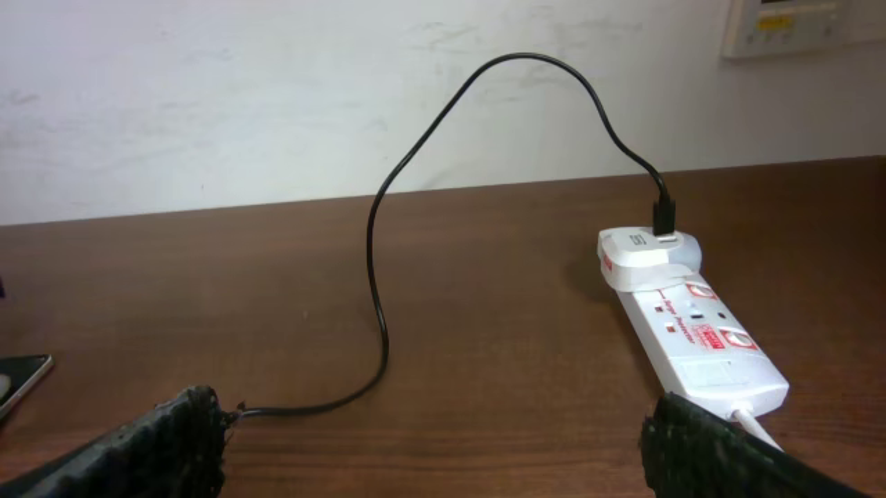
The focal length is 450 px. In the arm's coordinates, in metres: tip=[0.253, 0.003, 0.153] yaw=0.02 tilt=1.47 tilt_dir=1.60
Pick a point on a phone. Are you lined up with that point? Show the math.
Phone: at (22, 368)
Going straight down, the gripper lands: below the picture
Offset right in the picture ≈ -0.366 m
Offset up in the picture ≈ 0.205 m
Picture right, in the arm's axes = (cos(yaw), sin(yaw)) = (cos(0.02), sin(0.02)) = (1.000, 0.020)
Picture up, in the arm's axes = (-sin(yaw), cos(yaw)) = (-0.020, 1.000)
Move = offset right × picture right + offset up × picture up = -0.366 × (1.000, 0.020) + 0.205 × (-0.020, 1.000) = (-0.370, 0.198) m
Goal = tip + move = (0.253, 0.003) + (-0.370, 0.198) = (-0.117, 0.201) m
Length of the move = √((-0.370)² + 0.198²) = 0.420 m
Lined up (within 0.02 m)? 0.420 ≥ 0.02, so no
